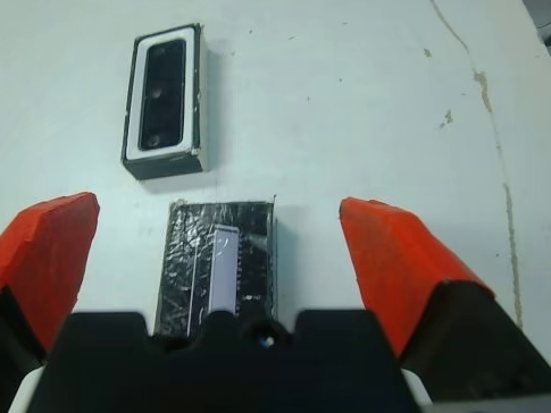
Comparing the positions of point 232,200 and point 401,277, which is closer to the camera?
point 401,277

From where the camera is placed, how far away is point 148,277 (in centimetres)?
19.1

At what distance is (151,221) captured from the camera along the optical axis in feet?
0.677

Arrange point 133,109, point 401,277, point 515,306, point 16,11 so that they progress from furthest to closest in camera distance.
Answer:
point 16,11
point 133,109
point 515,306
point 401,277

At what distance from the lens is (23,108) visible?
273 mm

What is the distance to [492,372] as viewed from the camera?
6.7 cm

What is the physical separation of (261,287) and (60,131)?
0.213 meters

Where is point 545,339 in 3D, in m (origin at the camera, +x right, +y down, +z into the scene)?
(0.115, 0.057, 0.159)

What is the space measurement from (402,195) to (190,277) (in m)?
0.119

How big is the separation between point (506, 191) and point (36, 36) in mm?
402

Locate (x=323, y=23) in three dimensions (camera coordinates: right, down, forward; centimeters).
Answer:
(3.2, -12.7, 25.6)

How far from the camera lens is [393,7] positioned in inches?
9.95

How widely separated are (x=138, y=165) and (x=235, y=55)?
0.114 meters

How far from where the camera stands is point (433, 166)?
0.654 ft

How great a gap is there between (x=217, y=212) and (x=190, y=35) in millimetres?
138

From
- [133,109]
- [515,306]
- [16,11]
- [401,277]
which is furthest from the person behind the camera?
[16,11]

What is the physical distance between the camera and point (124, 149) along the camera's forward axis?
0.204 metres

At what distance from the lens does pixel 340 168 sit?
20.6cm

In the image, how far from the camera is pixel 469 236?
181 millimetres

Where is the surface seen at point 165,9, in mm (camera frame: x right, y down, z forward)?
(-94, -167, 294)

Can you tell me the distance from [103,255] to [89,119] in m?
0.117

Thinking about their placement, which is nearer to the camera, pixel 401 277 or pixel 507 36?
pixel 401 277

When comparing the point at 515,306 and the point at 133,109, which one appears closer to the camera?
the point at 515,306
